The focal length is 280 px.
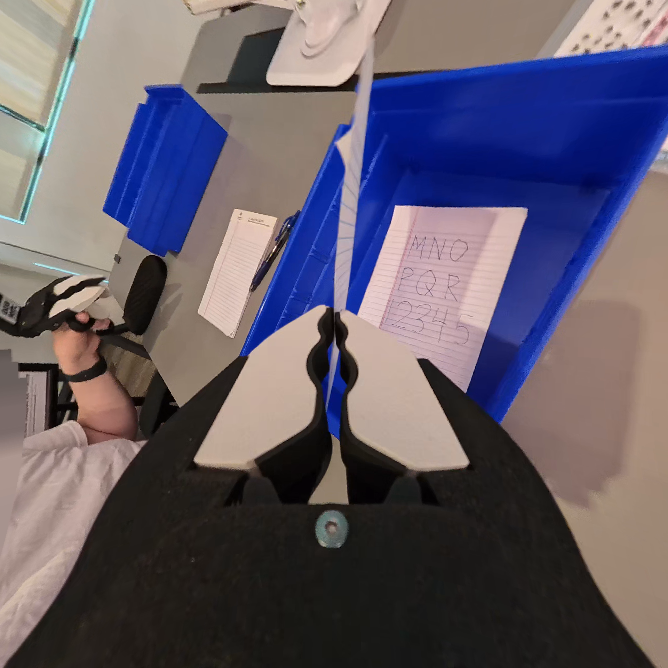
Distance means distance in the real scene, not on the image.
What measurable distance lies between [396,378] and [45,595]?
51.9 cm

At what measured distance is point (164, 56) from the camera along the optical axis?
2.234 meters

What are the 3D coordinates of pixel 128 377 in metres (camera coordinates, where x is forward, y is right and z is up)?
(2.415, -1.771, -0.376)

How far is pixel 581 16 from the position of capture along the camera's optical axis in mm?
244

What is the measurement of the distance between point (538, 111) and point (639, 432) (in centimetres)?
22.4

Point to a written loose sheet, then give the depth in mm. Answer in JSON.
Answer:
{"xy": [352, 202], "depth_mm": 110}

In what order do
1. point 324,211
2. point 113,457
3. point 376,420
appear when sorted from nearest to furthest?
point 376,420 → point 324,211 → point 113,457

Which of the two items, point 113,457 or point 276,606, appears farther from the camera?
point 113,457

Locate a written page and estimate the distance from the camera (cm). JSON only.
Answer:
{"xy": [441, 289], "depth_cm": 27.4}

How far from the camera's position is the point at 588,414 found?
203 millimetres

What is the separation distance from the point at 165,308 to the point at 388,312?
20.90 inches

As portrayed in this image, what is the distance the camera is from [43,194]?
214.0 centimetres

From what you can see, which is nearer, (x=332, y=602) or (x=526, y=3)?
(x=332, y=602)

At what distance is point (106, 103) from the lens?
2.143 m

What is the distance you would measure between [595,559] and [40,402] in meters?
1.161

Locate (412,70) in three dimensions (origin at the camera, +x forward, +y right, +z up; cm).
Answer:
(33.6, 9.4, 31.7)

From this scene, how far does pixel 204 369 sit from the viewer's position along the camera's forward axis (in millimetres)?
493

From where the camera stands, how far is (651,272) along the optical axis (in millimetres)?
195

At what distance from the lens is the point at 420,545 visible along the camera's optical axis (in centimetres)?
4.7
